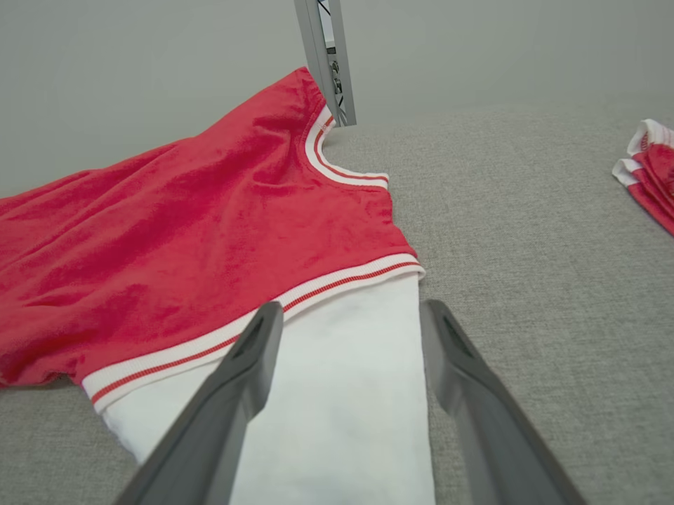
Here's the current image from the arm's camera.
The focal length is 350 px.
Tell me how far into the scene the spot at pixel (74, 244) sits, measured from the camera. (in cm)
22.5 cm
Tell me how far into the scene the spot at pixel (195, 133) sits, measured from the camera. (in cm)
69.3 cm
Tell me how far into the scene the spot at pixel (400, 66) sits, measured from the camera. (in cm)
62.0 cm
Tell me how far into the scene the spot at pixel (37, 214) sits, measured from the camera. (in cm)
26.2 cm
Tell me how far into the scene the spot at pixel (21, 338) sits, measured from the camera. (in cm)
15.5 cm
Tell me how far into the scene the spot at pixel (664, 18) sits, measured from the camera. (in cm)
53.2 cm
